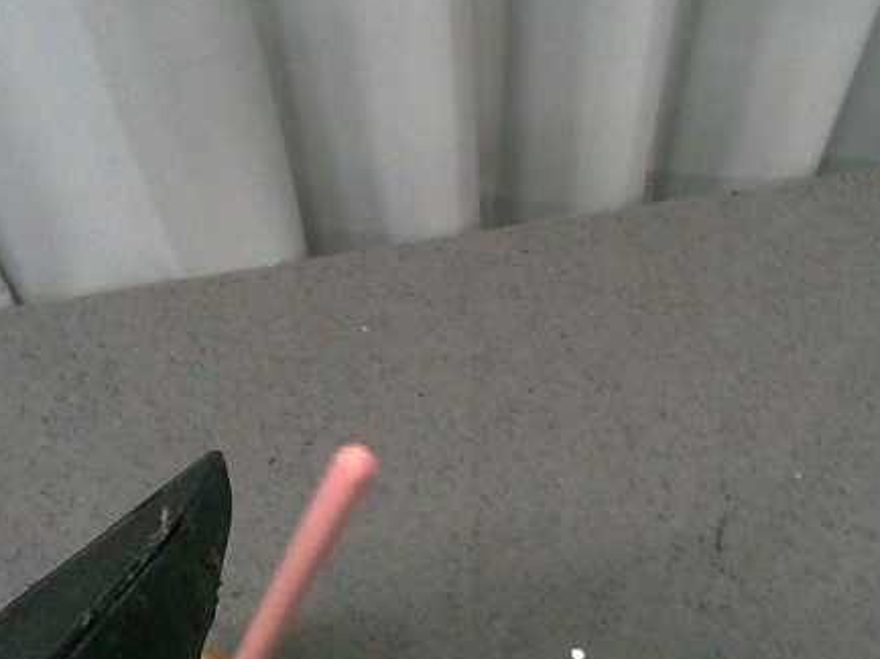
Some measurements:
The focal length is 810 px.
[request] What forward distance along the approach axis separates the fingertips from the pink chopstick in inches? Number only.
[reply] 1.5
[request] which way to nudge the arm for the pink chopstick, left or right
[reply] left
